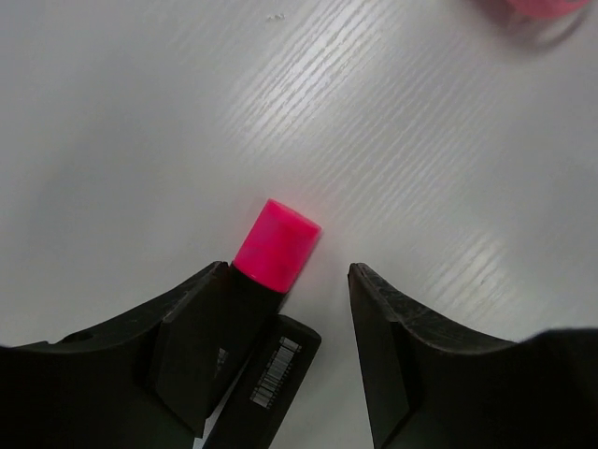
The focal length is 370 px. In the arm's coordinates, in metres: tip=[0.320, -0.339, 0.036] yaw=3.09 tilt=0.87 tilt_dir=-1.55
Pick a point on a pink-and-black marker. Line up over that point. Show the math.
Pink-and-black marker: pixel (275, 252)
Going straight down, the gripper lands at: (288, 268)
Error right in the image: about -0.005 m
Error up in the image: about 0.007 m
Image right, in the arm's axes = (cos(yaw), sin(yaw)) = (cos(3.09), sin(3.09)) = (-0.999, 0.052)
Image up, in the arm's axes = (-sin(yaw), cos(yaw)) = (-0.052, -0.999)
Move = error right * image right + error up * image up = -0.005 * (-0.999, 0.052) + 0.007 * (-0.052, -0.999) = (0.005, -0.007) m
Target = tip + move = (0.320, -0.339) + (0.005, -0.007) = (0.325, -0.346) m
Length of the move = sqrt(0.005^2 + (-0.007)^2) = 0.009 m
Lined up to begin with (within 0.02 m)? 0.009 < 0.02, so yes
